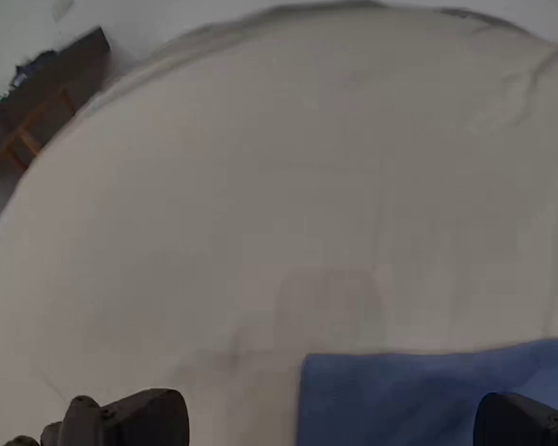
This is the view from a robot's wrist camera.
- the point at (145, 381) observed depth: 10 cm
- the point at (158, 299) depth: 13 cm
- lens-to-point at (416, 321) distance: 9 cm
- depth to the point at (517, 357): 7 cm
